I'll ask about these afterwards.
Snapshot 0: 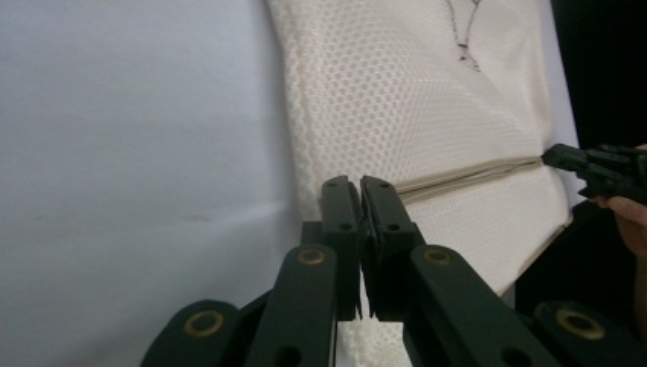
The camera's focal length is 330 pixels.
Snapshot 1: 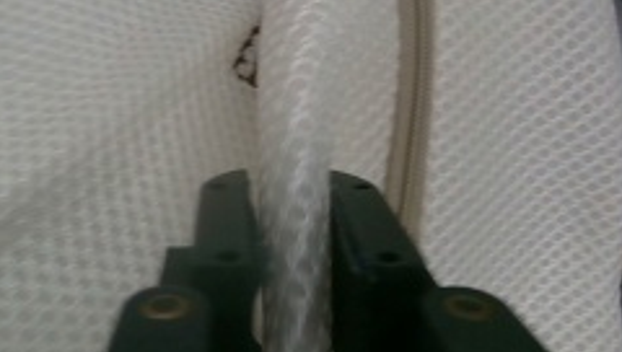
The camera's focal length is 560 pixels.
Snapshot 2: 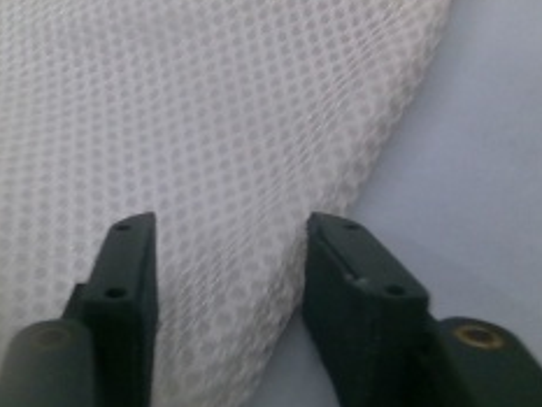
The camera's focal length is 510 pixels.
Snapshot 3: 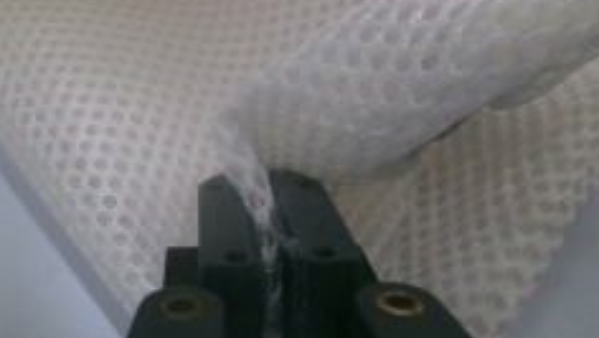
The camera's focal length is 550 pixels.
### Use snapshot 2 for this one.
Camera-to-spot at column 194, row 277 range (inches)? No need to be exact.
4

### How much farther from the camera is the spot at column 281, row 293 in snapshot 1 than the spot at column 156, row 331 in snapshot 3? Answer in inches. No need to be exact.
1

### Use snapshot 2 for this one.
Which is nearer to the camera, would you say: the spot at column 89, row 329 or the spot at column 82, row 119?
spot at column 89, row 329

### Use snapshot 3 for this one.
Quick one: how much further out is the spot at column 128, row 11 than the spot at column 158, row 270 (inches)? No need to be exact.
3

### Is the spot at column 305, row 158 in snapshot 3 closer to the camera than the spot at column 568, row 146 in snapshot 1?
yes

